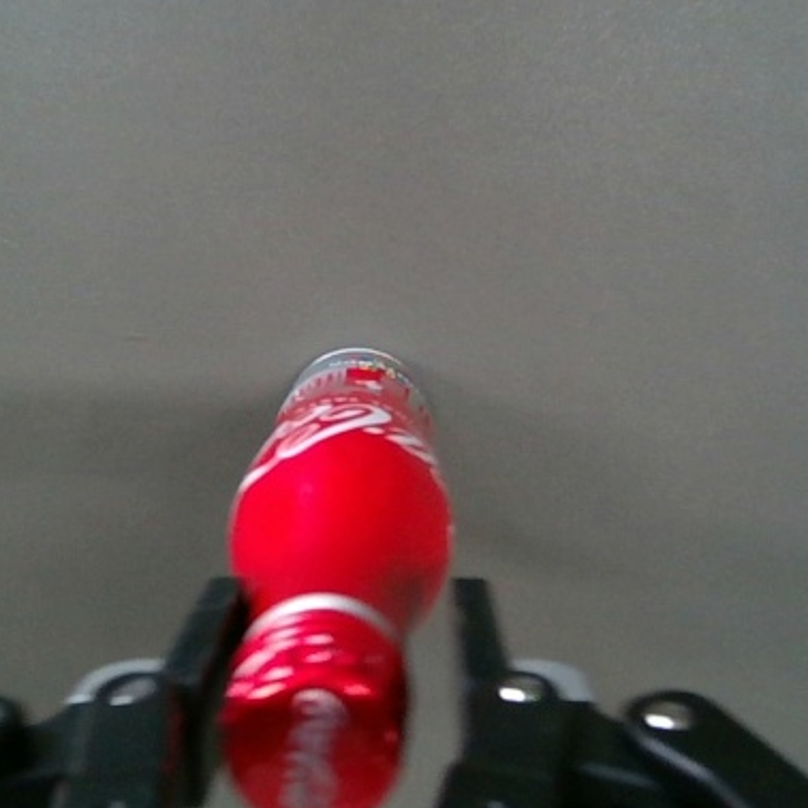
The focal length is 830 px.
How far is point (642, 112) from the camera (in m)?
0.276
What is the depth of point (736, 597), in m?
0.300
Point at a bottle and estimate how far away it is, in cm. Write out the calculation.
Location: (340, 531)
Endpoints: (244, 584), (436, 594)
Apparent size = √((436 - 244)² + (594 - 584)²) = 192 px
Actual size ≈ 3.6 cm
Depth = focal length × actual size / apparent size = 830 × 3.6 / 192 = 15.6 cm
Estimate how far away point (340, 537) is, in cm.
15.0
